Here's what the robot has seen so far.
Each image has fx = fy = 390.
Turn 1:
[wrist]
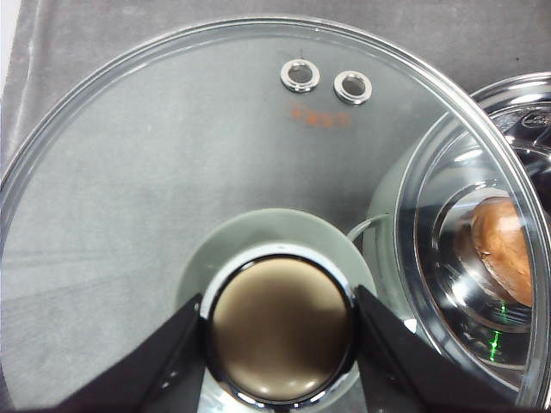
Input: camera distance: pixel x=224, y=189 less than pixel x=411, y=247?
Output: No.
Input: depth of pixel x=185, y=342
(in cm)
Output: About 9.6 cm.
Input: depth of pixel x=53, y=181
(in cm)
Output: About 43.9 cm.
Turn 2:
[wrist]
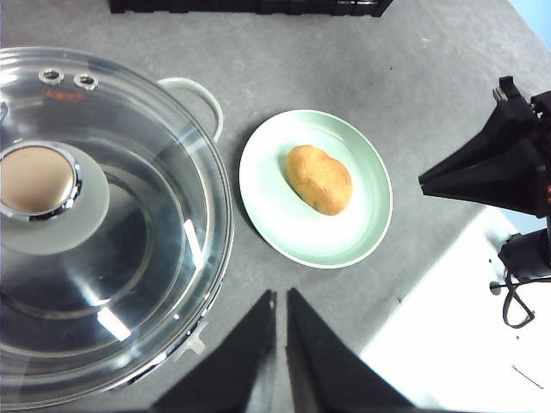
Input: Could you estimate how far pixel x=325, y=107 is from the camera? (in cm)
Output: About 54.7 cm.
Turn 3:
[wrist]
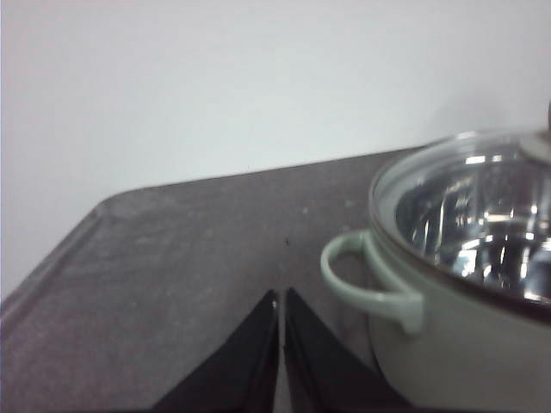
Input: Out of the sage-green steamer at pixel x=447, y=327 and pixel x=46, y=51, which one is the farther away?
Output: Pixel x=46, y=51.
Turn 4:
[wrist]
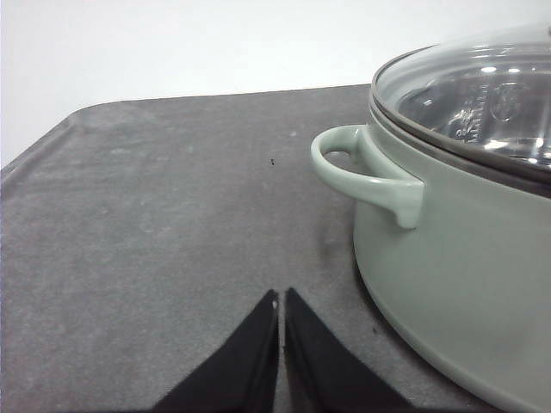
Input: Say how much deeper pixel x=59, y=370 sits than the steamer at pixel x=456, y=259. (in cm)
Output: About 8.3 cm.
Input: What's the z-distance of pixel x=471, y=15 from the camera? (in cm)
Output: About 66.9 cm.
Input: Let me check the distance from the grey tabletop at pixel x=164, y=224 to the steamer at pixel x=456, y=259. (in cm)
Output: About 28.8 cm.
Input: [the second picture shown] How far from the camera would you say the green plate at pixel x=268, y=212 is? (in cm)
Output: About 46.7 cm.
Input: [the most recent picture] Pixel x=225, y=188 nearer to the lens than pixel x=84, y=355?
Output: No.
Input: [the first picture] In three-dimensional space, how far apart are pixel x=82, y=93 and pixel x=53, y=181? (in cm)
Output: About 33.3 cm.
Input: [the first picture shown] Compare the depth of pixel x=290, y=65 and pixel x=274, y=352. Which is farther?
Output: Pixel x=290, y=65.
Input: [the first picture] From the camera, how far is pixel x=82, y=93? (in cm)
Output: About 15.8 cm.
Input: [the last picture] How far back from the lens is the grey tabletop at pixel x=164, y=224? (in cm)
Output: About 38.2 cm.
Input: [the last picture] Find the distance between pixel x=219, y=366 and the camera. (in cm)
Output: About 8.2 cm.
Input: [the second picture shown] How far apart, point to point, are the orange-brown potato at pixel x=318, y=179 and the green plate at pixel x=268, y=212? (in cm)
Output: About 7.3 cm.
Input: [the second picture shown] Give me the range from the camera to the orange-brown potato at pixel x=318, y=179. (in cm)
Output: About 44.9 cm.
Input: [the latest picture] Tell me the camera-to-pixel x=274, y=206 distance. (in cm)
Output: About 39.4 cm.
